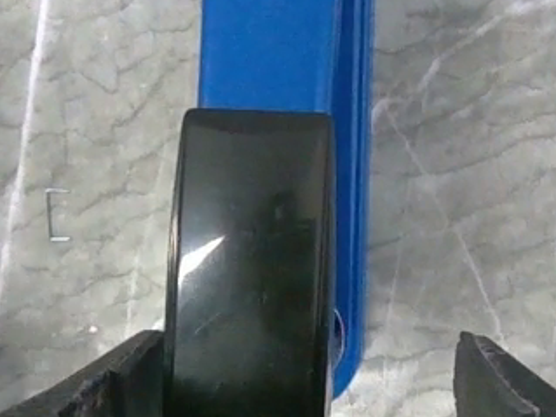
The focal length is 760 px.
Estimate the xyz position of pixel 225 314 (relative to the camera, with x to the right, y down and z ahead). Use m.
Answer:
(-0.008, 0.018, 0.125)

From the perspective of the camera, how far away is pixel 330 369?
126mm

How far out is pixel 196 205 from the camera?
0.126 m

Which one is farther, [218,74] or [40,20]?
[40,20]

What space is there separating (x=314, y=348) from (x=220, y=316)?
0.054 ft

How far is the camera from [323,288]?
0.124 m

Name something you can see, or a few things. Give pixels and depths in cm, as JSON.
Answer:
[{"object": "stapler", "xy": [278, 20], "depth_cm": 13.1}]

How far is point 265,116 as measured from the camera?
127 millimetres

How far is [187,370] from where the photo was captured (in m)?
0.126

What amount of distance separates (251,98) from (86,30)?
7.3 cm

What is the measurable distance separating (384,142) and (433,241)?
0.027m

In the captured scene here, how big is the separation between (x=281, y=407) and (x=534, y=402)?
0.043m

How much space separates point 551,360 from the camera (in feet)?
0.589

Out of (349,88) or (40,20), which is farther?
(40,20)

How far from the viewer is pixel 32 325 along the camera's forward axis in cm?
19.8

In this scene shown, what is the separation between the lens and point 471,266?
18.0cm

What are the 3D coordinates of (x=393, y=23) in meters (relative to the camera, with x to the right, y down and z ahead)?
(0.027, -0.042, 0.175)

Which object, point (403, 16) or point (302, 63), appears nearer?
point (302, 63)
